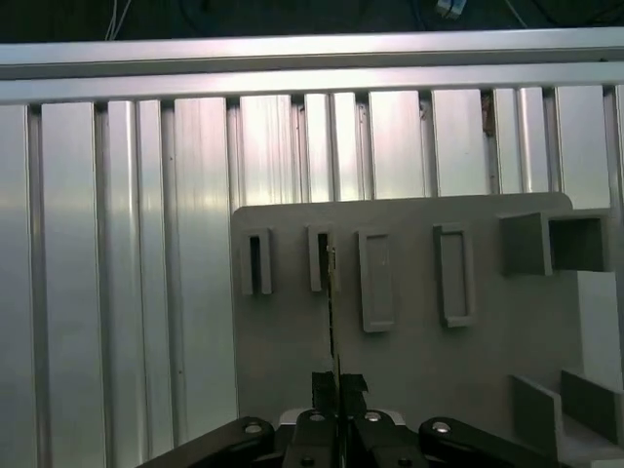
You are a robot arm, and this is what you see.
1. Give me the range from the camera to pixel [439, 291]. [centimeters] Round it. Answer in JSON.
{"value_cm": 23}
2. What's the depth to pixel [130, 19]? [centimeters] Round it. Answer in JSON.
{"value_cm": 108}
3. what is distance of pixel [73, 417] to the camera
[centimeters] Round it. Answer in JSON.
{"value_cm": 23}
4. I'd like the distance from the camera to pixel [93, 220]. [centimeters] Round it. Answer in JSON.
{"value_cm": 23}
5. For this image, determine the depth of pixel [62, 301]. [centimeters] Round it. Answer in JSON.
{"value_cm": 23}
